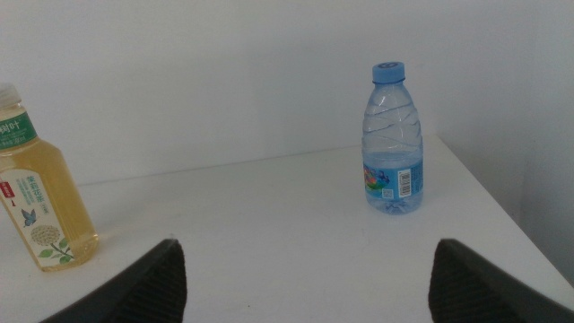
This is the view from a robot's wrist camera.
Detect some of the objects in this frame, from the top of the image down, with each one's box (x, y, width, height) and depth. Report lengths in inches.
clear blue water bottle: [362, 62, 61, 152], 16.3 in
yellow tea bottle: [0, 83, 98, 188], 16.5 in

